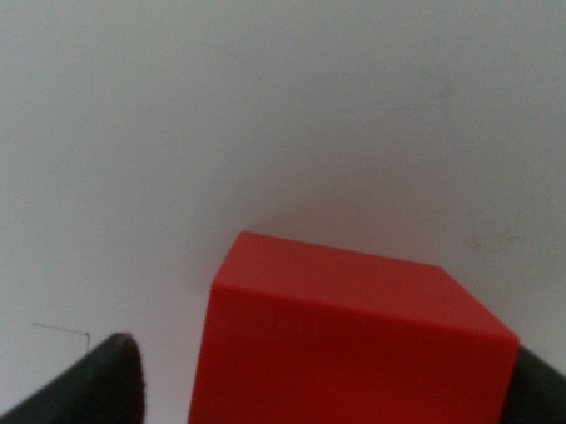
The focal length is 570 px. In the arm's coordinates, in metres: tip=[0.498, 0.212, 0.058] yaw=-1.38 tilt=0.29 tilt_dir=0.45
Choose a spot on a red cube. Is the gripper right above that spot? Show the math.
Red cube: at (343, 338)
Going straight down, the gripper lands at: (312, 375)
Gap right in the image ≈ 0.006 m
Gap up in the image ≈ 0.013 m
Image right, in the arm's axes = (cos(yaw), sin(yaw)) = (cos(-1.38), sin(-1.38)) = (0.190, -0.982)
Image up, in the arm's axes = (-sin(yaw), cos(yaw)) = (0.982, 0.190)
Move = gap right × image right + gap up × image up = 0.006 × (0.190, -0.982) + 0.013 × (0.982, 0.190) = (0.014, -0.003) m
Goal = tip + move = (0.498, 0.212) + (0.014, -0.003) = (0.512, 0.209) m
Distance to move = √(0.014² + (-0.003)²) = 0.014 m
Lined up (within 0.02 m)? 0.014 < 0.02, so yes
